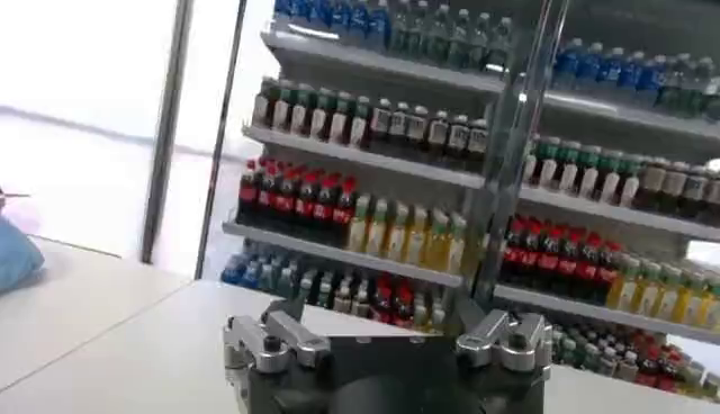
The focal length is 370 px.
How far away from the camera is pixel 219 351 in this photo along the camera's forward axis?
1.480ft

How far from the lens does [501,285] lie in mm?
1306

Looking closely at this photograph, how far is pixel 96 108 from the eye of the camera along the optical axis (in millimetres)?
1962

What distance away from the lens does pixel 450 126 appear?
4.424 ft

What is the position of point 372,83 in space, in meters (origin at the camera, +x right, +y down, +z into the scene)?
(0.050, -0.547, 1.584)

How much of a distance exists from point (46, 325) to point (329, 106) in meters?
1.092

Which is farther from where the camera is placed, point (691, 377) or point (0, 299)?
point (691, 377)

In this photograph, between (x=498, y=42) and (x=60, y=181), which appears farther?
(x=60, y=181)

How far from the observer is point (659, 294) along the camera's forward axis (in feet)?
4.256

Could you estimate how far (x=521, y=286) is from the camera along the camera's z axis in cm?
132.6

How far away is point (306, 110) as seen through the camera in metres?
1.353

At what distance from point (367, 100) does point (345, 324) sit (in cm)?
95.8

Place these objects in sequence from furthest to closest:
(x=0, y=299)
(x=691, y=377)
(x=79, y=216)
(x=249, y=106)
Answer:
1. (x=79, y=216)
2. (x=249, y=106)
3. (x=691, y=377)
4. (x=0, y=299)

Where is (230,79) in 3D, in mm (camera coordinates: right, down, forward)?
(-442, -447, 1248)

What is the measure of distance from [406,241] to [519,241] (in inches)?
15.82

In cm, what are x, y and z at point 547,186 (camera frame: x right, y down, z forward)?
(67.2, -9.3, 133.5)

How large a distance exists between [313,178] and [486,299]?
29.23 inches

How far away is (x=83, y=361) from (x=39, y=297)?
0.168 metres

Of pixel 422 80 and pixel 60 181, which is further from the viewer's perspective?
pixel 60 181

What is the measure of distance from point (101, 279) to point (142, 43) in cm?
182.8

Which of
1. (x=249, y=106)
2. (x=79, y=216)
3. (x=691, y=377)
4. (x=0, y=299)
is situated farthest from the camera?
(x=79, y=216)

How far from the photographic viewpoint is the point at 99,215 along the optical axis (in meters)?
2.020

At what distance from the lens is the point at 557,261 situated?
1319mm
